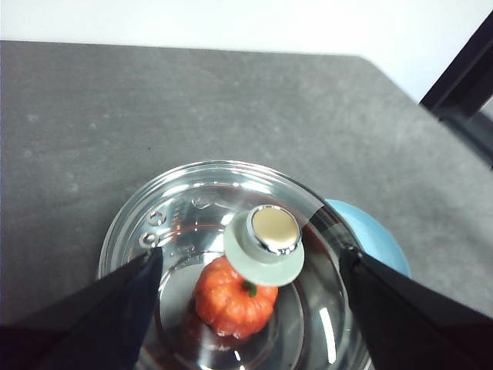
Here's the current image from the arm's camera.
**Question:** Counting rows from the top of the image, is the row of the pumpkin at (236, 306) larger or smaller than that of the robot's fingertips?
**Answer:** Larger

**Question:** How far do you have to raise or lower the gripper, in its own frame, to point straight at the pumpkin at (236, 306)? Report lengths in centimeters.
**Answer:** Down 14.4 cm

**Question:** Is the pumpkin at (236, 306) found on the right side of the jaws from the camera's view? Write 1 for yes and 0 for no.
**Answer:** 0

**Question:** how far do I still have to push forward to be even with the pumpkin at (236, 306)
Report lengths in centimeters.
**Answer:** 14.7 cm

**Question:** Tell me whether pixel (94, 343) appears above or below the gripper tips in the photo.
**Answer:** Below

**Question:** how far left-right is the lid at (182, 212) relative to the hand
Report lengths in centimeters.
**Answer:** Left 7.4 cm

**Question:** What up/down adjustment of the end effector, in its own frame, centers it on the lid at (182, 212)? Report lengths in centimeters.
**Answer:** Down 8.4 cm

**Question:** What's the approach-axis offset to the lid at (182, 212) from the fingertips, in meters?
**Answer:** 0.222 m

